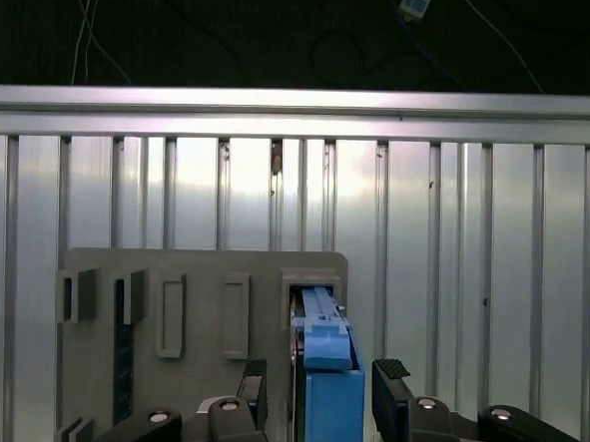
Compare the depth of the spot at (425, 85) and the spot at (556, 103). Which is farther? The spot at (425, 85) is more distant.
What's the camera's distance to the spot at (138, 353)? Around 11.3 inches.
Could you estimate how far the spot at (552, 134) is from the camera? Looks like 11.7 inches.
